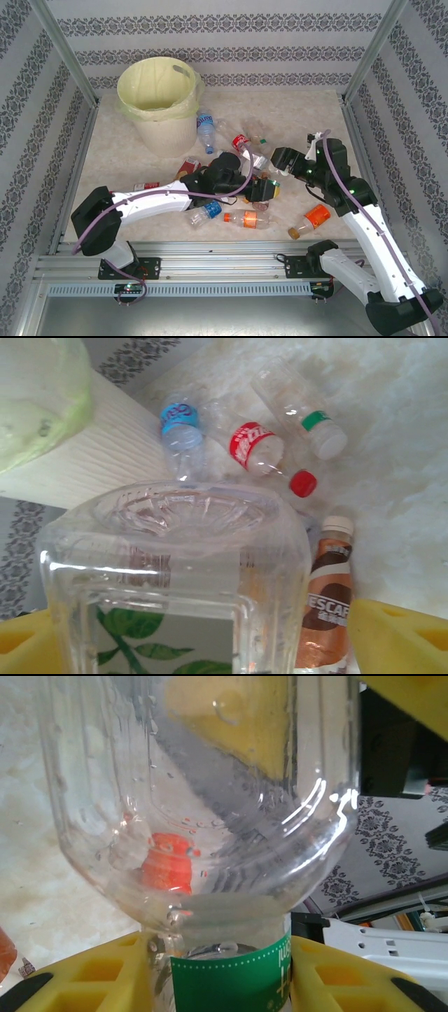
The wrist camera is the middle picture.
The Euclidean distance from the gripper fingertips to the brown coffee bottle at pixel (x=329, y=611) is 7.7 inches.
